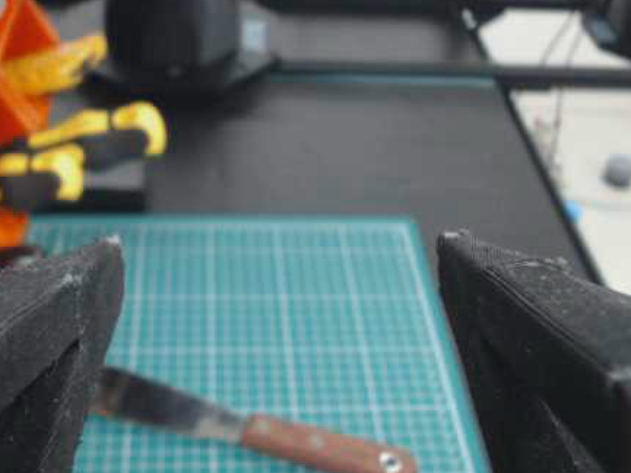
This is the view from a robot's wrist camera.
So how far away from us is pixel (56, 304) in this picture in centimeters? 12.2
Find the distance between pixel (168, 447) and the camera. Report lengths in centimeters. 52.7
Where along the depth axis is pixel (216, 441), counting from the camera in centimeters? 53.3
How far from the camera would you say pixel (40, 88) is in centimeters? 51.9
